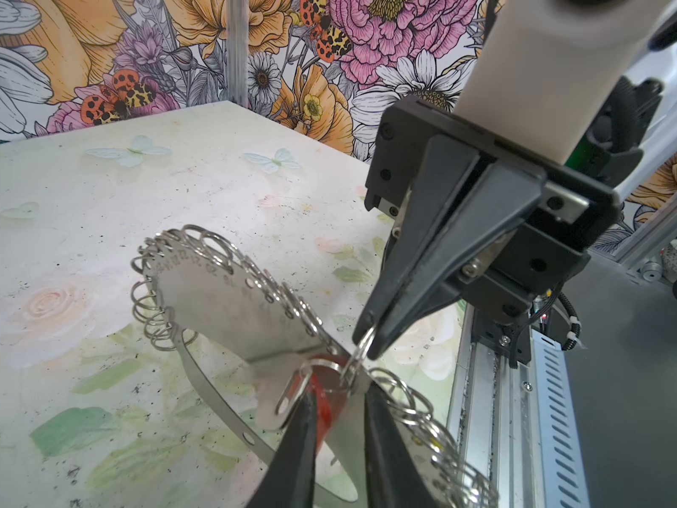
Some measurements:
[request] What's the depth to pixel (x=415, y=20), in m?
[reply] 0.558 meters
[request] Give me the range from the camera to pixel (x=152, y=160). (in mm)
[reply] 488 millimeters
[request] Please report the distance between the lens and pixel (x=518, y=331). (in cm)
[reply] 35.3 centimeters
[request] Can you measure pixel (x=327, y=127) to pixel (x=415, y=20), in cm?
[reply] 30.0 centimeters
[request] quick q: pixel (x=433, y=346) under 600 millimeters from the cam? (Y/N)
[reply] Y
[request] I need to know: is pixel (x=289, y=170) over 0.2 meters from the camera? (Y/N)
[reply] Y
